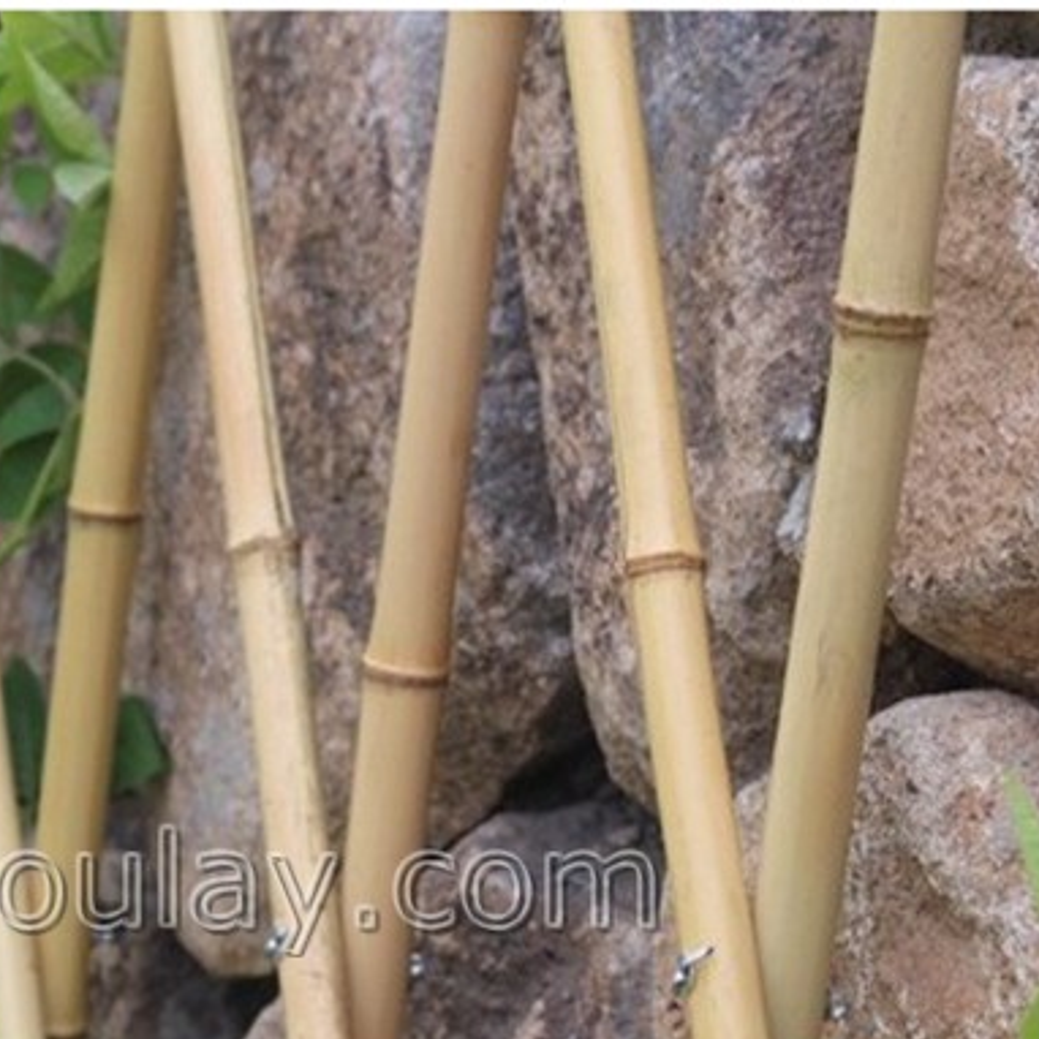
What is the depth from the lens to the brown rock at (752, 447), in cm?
160.6
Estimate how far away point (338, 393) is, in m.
1.75
